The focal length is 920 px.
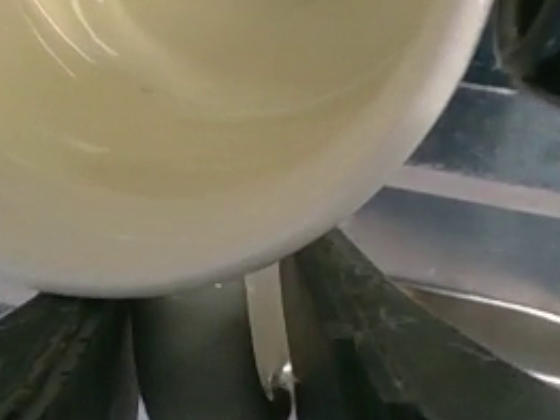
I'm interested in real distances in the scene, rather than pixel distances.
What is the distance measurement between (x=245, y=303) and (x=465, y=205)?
7.6 cm

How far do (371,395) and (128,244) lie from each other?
0.127 feet

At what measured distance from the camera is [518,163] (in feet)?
0.592

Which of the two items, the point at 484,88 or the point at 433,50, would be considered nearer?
the point at 433,50

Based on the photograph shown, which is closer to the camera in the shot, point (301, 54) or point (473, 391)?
point (473, 391)

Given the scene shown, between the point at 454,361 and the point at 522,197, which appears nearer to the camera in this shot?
the point at 454,361

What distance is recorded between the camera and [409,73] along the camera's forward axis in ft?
0.298

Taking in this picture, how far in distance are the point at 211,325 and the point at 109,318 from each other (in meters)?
0.024

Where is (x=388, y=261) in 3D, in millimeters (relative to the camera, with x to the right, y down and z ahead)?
(22, 10, 194)

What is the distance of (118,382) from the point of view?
0.344ft

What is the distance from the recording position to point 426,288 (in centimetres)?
19.4

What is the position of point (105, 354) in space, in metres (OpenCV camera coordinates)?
(-0.018, 0.015, 0.095)

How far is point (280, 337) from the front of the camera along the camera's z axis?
131mm

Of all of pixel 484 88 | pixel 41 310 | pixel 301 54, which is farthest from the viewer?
pixel 484 88

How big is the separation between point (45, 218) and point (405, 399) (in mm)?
51

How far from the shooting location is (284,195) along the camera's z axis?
103mm

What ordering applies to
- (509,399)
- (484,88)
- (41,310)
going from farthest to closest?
(484,88) > (41,310) > (509,399)

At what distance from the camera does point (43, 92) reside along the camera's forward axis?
12.3 centimetres

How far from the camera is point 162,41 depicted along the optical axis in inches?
5.14

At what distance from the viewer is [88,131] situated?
0.399 feet

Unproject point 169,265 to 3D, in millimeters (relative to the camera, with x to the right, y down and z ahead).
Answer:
(-12, 6, 100)

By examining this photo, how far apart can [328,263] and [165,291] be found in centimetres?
2.5

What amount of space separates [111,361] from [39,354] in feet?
0.045
